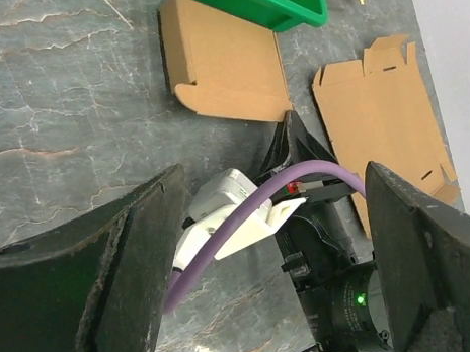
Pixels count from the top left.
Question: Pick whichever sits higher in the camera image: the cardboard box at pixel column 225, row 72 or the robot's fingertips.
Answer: In the camera image, the cardboard box at pixel column 225, row 72 appears higher than the robot's fingertips.

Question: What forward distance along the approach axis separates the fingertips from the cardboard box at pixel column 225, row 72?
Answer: About 0.185 meters along the axis.

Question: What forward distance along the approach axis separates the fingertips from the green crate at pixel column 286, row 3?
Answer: About 0.267 meters along the axis.

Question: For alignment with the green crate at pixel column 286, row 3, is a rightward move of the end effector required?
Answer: yes

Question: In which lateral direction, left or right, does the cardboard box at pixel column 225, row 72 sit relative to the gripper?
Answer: My answer: left.

